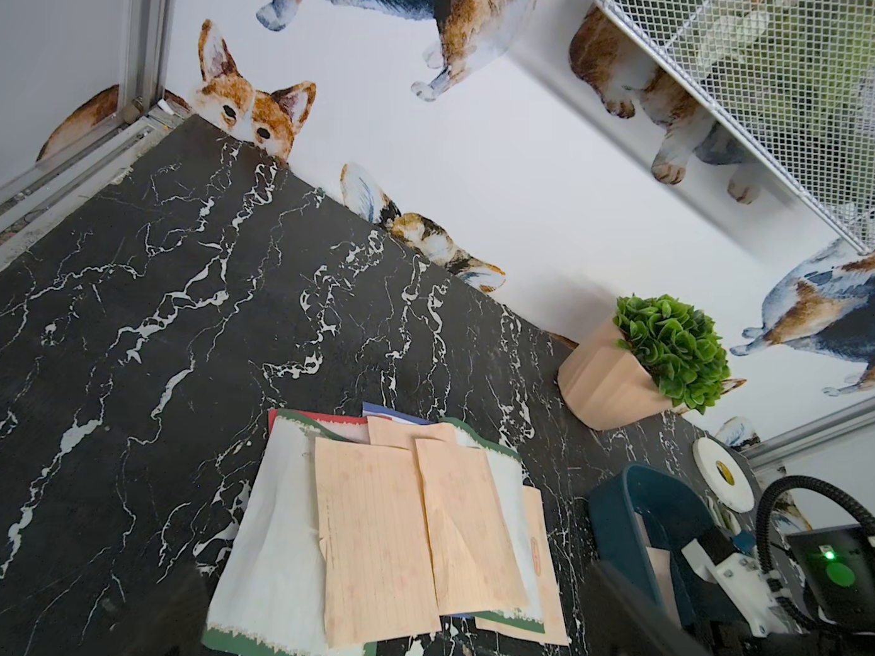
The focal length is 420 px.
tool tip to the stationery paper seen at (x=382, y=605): 25.4cm
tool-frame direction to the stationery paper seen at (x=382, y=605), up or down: down
